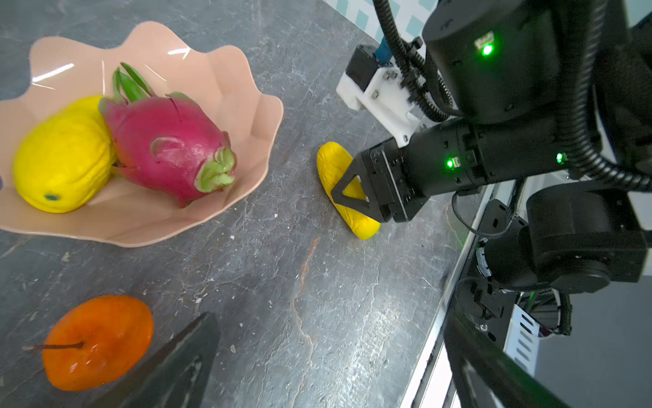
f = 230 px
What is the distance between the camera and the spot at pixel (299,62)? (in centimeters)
40.6 centimeters
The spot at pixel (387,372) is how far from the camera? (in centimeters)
23.6 centimeters
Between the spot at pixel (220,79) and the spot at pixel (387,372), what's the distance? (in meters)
0.378 meters
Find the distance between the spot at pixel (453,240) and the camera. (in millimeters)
324 millimeters
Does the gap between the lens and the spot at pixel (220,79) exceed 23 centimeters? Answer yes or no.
yes
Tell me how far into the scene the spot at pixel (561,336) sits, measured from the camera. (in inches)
11.7 inches
